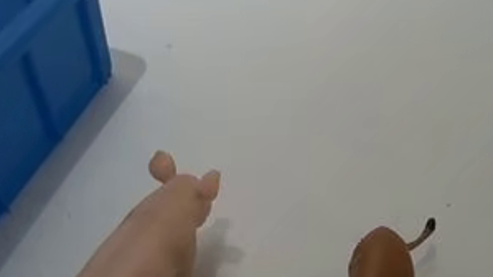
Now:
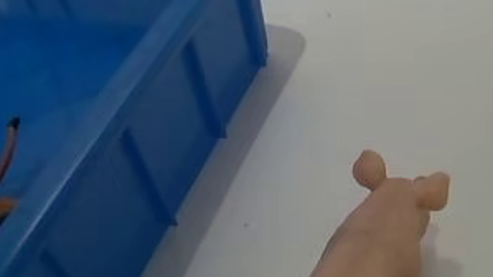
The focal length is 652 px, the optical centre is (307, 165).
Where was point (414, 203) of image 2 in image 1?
[193, 194]
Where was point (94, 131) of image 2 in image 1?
out of view
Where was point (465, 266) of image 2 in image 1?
[248, 252]
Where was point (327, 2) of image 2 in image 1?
[170, 33]
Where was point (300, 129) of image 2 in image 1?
[130, 138]
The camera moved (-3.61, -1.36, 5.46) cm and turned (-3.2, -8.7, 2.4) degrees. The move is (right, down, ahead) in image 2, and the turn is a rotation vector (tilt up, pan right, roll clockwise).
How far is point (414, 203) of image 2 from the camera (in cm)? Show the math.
Same point in image 1: (193, 194)
Lens distortion: small
Without the rotation = (193, 194) rotated by (3.2, 8.7, -2.4) degrees = (294, 160)
Disparity in x = 294 - 414 = -120 px
Pixels from centre = 294 - 307 = -13 px
Depth = (focal length * move right - pixels from centre * move ahead) / disparity = (652 * (-3.61) - (-13) * 5.46) / (-120) = (-2353.72 - (-70.98)) / (-120) = -2282.74 / (-120) = 19.0 cm
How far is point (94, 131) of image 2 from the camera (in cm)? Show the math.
Same point in image 1: out of view, so can't triangulate
Depth ~ 18.9 cm
